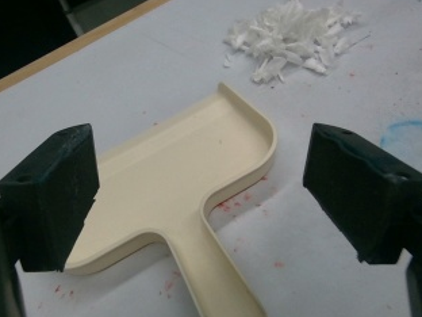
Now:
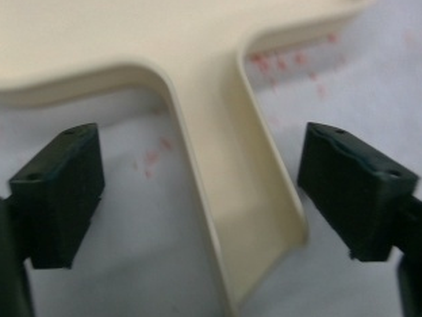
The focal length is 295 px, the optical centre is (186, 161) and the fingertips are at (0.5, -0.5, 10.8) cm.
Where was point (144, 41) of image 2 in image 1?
[152, 214]
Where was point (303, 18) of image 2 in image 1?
[239, 174]
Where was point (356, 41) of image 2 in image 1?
[280, 174]
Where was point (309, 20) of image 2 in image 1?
[243, 174]
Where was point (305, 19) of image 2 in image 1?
[240, 174]
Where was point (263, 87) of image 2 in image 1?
[229, 220]
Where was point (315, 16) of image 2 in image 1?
[247, 171]
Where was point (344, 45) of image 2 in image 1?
[273, 179]
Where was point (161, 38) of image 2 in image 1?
[161, 210]
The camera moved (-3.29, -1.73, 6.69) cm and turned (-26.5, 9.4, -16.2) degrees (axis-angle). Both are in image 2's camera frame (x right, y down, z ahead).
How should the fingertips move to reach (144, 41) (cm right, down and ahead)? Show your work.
In image 1: (152, 214)
Lens distortion: small
Without the rotation = (152, 214) rotated by (26.5, -9.4, 16.2) degrees = (105, 55)
Parallax in x = 105 − 144 = -39 px
Pixels from centre = 105 − 186 = -81 px
Depth = (focal length × move right − pixels from centre × move ahead) ÷ parallax = (295 × (-3.29) − (-81) × 6.69) ÷ (-39) = (-970.55 − (-541.89)) ÷ (-39) = -428.66 ÷ (-39) = 11.0 cm
Right of the camera = (x − centre x) × depth ÷ focal length = (144 − 186) × 11.0 ÷ 295 = -1.6 cm
Down from the camera = (y − centre y) × depth ÷ focal length = (41 − 161) × 11.0 ÷ 295 = -4.5 cm
Offset = (right, down, depth) − fingertips = (-1.6, -4.5, 11.0) − (0.5, -0.5, 10.8) = (-2.1, -4.0, 0.2) cm
Between the fingers? no
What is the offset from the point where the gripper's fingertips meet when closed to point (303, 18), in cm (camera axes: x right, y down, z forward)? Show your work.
In image 1: (239, 174)
Lens distortion: small
Without the rotation = (239, 174) rotated by (26.5, -9.4, 16.2) degrees = (206, 41)
Parallax in x = 206 − 303 = -97 px
Pixels from centre = 206 − 186 = 20 px
Depth = (focal length × move right − pixels from centre × move ahead) ÷ parallax = (295 × (-3.29) − 20 × 6.69) ÷ (-97) = (-970.55 − 133.8) ÷ (-97) = -1104.35 ÷ (-97) = 11.4 cm
Right of the camera = (x − centre x) × depth ÷ focal length = (303 − 186) × 11.4 ÷ 295 = 4.5 cm
Down from the camera = (y − centre y) × depth ÷ focal length = (18 − 161) × 11.4 ÷ 295 = -5.5 cm
Offset = (right, down, depth) − fingertips = (4.5, -5.5, 11.4) − (0.5, -0.5, 10.8) = (4.0, -5.0, 0.6) cm
Between the fingers? no
